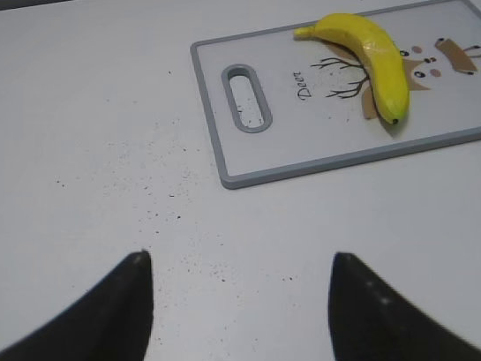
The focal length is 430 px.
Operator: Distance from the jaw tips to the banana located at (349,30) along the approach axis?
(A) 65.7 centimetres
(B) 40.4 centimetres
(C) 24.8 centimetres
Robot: (B) 40.4 centimetres
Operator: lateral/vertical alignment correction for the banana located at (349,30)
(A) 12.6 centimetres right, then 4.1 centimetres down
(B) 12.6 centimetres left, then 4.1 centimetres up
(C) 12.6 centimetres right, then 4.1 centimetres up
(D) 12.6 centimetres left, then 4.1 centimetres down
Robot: (C) 12.6 centimetres right, then 4.1 centimetres up
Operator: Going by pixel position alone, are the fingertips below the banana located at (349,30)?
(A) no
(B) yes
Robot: (B) yes
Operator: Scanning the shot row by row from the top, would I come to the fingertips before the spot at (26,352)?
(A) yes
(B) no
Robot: (A) yes
